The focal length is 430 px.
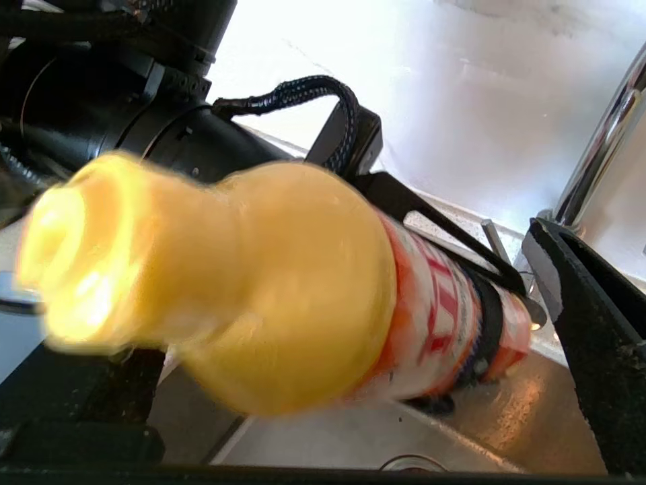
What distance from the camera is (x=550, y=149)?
42.5cm

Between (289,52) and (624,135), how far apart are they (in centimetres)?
37.9

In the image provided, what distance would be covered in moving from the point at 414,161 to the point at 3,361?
47.4 cm

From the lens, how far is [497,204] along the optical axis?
0.487m

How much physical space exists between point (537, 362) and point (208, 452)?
40.2 cm

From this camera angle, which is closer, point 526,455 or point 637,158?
point 637,158

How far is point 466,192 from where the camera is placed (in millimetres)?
502

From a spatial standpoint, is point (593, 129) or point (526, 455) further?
point (526, 455)

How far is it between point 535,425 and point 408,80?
1.357 feet

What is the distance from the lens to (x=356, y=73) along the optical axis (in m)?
0.502

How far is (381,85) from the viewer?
0.493 meters

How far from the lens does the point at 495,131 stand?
44.7 cm

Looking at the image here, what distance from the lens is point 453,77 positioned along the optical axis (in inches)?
17.39

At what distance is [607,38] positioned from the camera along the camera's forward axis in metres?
0.352

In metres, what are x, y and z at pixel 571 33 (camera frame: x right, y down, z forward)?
(0.213, -0.179, 0.365)

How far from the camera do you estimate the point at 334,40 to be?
497mm

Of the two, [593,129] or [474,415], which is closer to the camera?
[593,129]

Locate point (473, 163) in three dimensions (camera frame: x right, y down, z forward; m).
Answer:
(0.168, -0.088, 0.478)

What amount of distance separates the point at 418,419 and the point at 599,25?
0.498m

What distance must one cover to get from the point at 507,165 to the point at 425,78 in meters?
0.127

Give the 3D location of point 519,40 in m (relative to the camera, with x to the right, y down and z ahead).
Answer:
(0.180, -0.184, 0.390)
